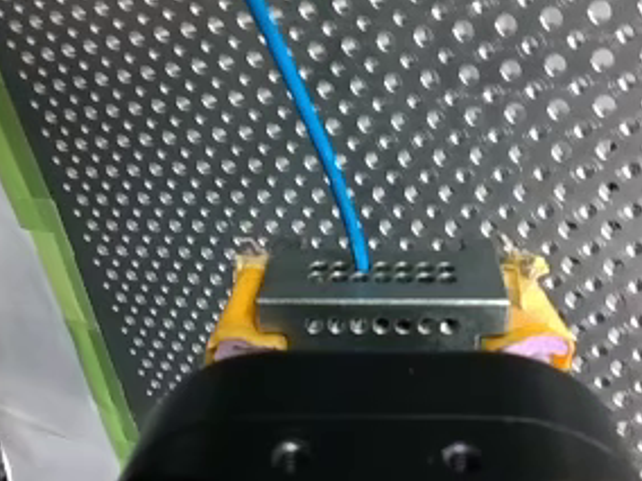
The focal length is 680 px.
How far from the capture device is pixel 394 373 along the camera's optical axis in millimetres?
85

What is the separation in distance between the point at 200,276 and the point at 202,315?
3.3 cm

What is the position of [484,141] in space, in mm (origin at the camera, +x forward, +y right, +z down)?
(326, 80, -49)

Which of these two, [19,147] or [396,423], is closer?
[396,423]

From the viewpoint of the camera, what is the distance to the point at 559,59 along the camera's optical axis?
29.2cm

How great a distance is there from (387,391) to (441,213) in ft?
0.923

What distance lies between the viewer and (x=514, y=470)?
2.73 inches

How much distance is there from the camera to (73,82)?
0.453 metres

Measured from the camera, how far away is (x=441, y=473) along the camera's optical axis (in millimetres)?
70

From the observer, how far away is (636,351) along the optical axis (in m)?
0.334

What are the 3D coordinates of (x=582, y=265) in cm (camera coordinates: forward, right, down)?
(32.8, 13.0, 1.2)

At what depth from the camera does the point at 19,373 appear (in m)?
0.676

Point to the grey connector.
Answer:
(378, 305)

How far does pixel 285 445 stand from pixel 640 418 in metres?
0.331

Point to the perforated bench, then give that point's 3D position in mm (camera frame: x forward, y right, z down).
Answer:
[638,132], at (287, 139, -48)

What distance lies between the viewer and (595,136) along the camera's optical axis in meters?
0.297

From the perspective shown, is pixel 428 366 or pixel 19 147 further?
pixel 19 147

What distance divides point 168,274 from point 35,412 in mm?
302

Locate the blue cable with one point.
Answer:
[304,109]

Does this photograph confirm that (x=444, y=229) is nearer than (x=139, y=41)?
Yes
